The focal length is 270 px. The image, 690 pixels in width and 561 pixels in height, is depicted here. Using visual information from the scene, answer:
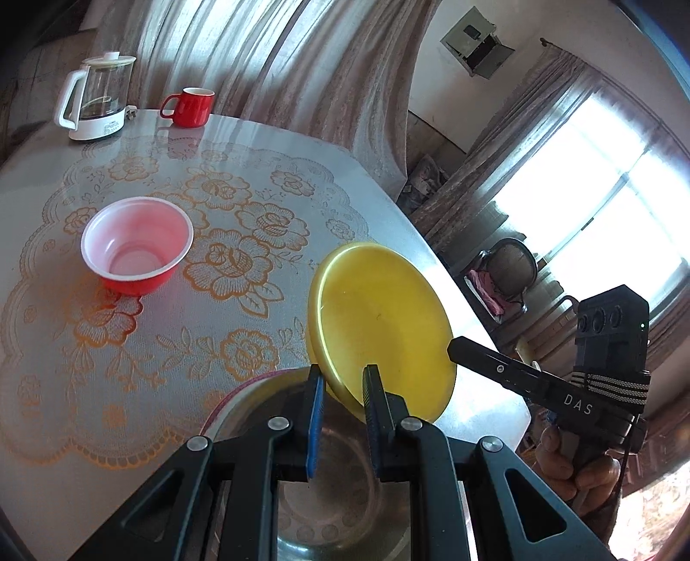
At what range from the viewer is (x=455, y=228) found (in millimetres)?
2227

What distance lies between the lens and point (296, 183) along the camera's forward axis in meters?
0.495

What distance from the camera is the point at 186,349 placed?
0.200m

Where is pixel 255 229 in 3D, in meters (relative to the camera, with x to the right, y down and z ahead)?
(-0.124, -0.072, 0.351)

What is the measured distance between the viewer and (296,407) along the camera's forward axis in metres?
0.087

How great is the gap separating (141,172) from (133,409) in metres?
0.351

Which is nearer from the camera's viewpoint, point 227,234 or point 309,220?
point 227,234

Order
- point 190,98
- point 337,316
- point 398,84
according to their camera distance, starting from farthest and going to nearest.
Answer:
point 398,84, point 190,98, point 337,316

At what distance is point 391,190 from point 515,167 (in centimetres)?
117.2

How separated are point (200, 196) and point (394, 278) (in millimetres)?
310

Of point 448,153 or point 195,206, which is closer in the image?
point 195,206

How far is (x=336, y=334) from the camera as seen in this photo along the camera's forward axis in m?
0.166

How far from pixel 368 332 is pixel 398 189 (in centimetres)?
207.2

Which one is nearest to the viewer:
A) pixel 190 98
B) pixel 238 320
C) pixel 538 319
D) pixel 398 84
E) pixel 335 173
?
pixel 238 320

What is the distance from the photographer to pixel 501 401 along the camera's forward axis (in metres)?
0.402

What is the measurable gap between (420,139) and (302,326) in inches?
102.11

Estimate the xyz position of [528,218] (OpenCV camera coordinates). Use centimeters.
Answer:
(158.0, -56.5, 185.6)

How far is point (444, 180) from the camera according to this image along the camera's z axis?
2315 mm

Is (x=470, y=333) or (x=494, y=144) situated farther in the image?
(x=494, y=144)

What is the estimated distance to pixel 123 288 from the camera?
16.6 cm

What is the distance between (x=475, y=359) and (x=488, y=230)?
2.338 m

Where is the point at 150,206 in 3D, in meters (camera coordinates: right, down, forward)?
(-0.202, -0.082, 0.216)

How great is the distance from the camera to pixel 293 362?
25.2cm
